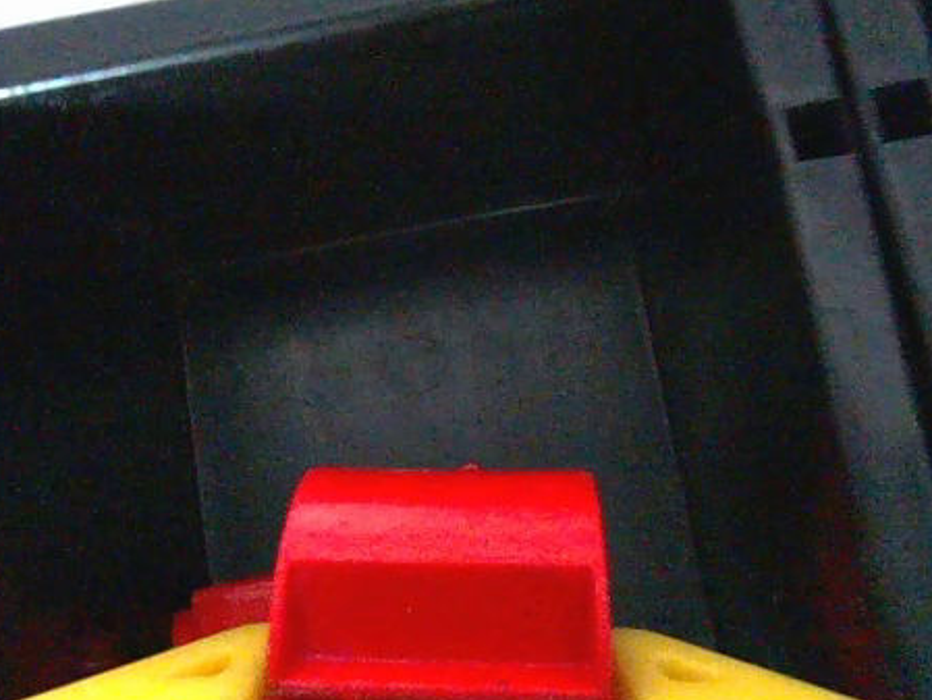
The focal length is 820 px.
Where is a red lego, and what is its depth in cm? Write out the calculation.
Pixel: (432, 644)
Edge pixels: (268, 664), (613, 664)
Apparent size = 613 − 268 = 345 px
Physical size ≈ 3.2 cm
Depth = focal length × physical size / apparent size = 820 × 3.2 / 345 = 7.6 cm
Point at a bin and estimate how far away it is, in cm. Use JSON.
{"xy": [38, 177], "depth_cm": 12.0}
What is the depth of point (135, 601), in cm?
13.4
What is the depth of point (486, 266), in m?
0.175
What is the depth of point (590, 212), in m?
0.173
